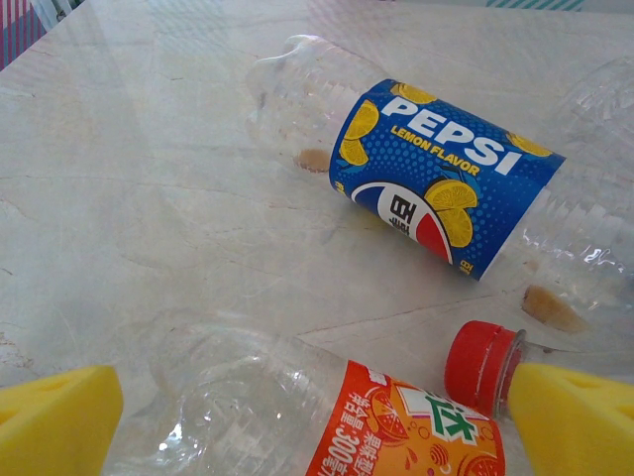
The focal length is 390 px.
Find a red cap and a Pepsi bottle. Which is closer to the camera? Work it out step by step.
Red cap: at (482, 362), depth ≈ 12.1 cm
Pepsi bottle: at (436, 178), depth ≈ 14.4 cm
Depths: 12.1 < 14.4
Closer to the camera: red cap
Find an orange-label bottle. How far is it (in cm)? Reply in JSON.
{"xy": [347, 421], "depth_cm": 8.4}
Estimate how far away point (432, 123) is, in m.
0.148
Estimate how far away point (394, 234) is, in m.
0.189
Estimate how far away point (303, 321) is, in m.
0.161
